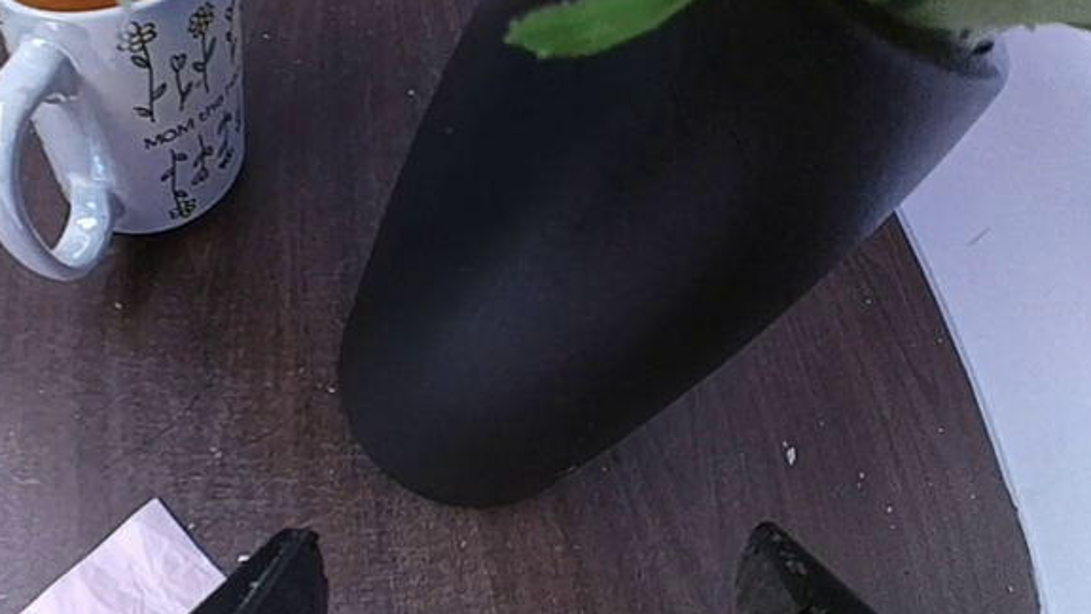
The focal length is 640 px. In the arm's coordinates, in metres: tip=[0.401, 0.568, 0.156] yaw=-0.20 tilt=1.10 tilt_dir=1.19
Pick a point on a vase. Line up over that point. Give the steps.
Vase: at (661, 209)
Going straight down, the gripper lands at: (403, 605)
Gap right in the image ≈ 0.008 m
Gap up in the image ≈ 0.045 m
Image right, in the arm's axes = (cos(yaw), sin(yaw)) = (cos(-0.20), sin(-0.20)) = (0.980, -0.199)
Image up, in the arm's axes = (-sin(yaw), cos(yaw)) = (0.199, 0.980)
Move = gap right × image right + gap up × image up = 0.008 × (0.980, -0.199) + 0.045 × (0.199, 0.980) = (0.017, 0.043) m
Goal = tip + move = (0.401, 0.568) + (0.017, 0.043) = (0.418, 0.611) m
Distance to move = √(0.017² + 0.043²) = 0.046 m
Lined up to begin with (within 0.02 m)? 0.046 ≥ 0.02, so no
